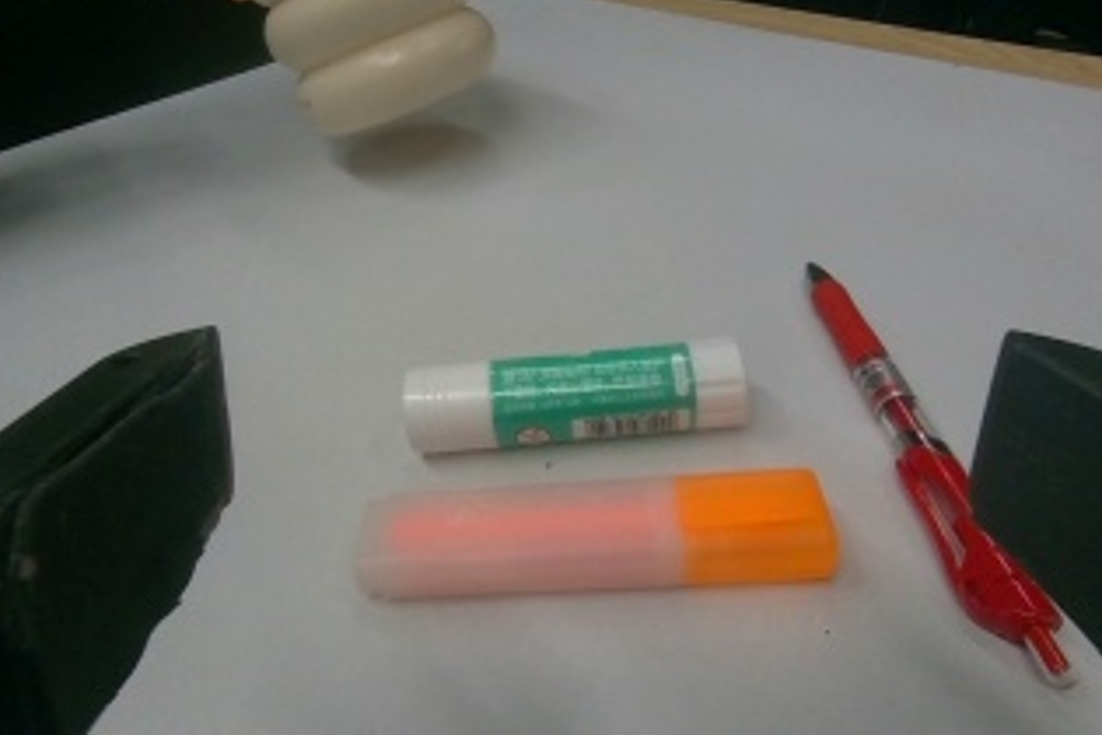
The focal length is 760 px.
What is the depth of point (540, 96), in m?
0.444
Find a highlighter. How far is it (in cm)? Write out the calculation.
Position in the image: (718, 530)
Opposite edges: (360, 547), (832, 523)
Apparent size = √((832 - 360)² + (547 - 523)²) = 473 px
Actual size ≈ 11.2 cm
Distance = focal length · actual size / apparent size = 760 · 11.2 / 473 = 18.0 cm
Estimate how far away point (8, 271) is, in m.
0.361
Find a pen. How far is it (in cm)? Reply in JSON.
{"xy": [1009, 603], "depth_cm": 16.0}
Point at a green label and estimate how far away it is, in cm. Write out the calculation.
Position in the image: (610, 393)
Opposite edges: (496, 404), (694, 386)
Apparent size = √((694 - 496)² + (404 - 386)²) = 199 px
Actual size ≈ 5.5 cm
Distance = focal length · actual size / apparent size = 760 · 5.5 / 199 = 21.0 cm
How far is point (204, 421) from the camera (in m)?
0.079
